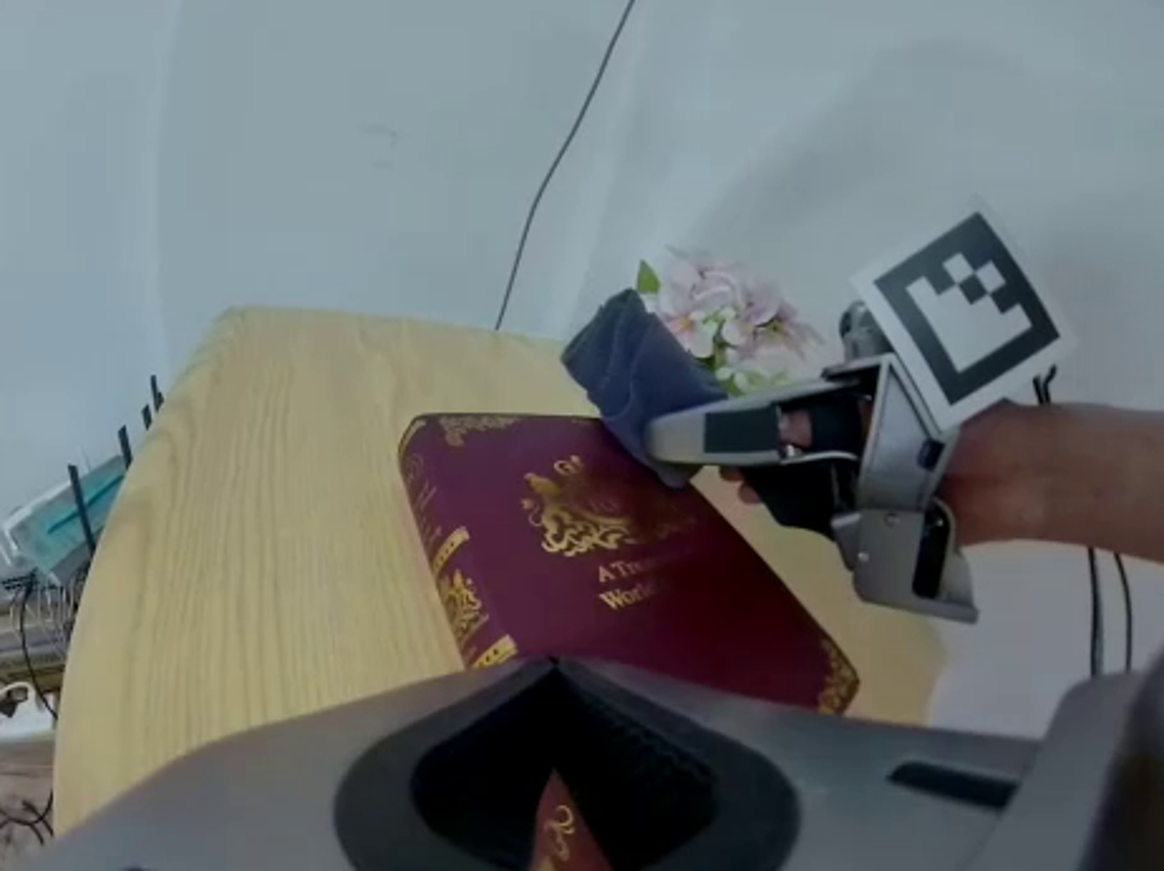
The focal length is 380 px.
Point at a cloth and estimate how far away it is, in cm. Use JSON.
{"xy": [633, 363], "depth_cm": 19.1}
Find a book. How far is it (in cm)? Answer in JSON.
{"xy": [600, 562], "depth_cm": 15.5}
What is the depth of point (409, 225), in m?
0.496
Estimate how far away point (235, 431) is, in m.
0.202
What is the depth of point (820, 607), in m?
0.255
